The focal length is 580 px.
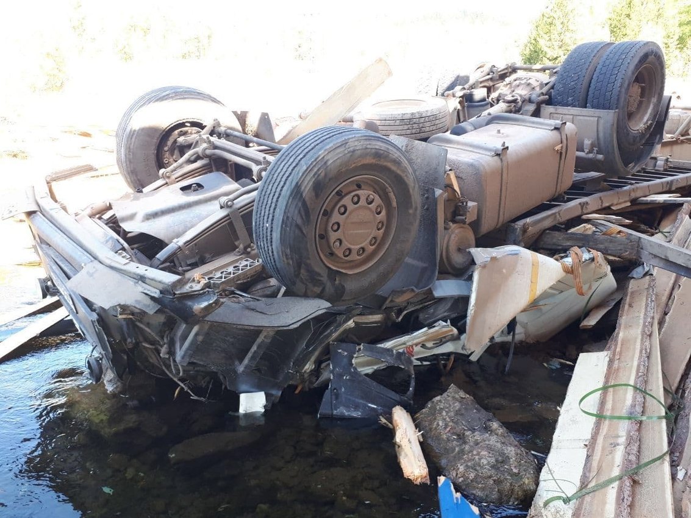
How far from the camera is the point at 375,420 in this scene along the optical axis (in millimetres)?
3451

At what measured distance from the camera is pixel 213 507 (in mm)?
2854

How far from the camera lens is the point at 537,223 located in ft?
14.2

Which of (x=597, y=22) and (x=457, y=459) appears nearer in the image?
(x=457, y=459)

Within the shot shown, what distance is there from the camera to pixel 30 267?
5840 millimetres

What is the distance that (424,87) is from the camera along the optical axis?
11.8 meters

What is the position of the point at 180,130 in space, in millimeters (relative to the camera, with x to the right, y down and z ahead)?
(-1334, -1036, 4688)

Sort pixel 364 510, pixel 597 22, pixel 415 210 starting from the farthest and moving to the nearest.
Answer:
pixel 597 22
pixel 415 210
pixel 364 510

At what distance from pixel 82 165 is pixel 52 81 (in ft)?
46.2

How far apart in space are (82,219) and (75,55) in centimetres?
1687

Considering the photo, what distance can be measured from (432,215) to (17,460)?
2764 mm

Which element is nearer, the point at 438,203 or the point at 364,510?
the point at 364,510

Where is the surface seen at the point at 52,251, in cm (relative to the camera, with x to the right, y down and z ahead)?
(-182, -5, 360)

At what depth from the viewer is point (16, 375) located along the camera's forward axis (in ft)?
13.3

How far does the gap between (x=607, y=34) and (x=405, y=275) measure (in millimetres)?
18945

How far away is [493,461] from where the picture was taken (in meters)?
2.95

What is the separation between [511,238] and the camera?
4.27m

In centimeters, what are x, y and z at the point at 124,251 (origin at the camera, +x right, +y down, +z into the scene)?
(-130, -4, 341)

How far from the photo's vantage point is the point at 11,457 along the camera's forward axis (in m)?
3.21

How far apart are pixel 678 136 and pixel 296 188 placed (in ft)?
21.0

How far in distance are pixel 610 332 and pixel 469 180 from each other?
1684mm

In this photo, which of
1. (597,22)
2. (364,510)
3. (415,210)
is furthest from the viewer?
(597,22)
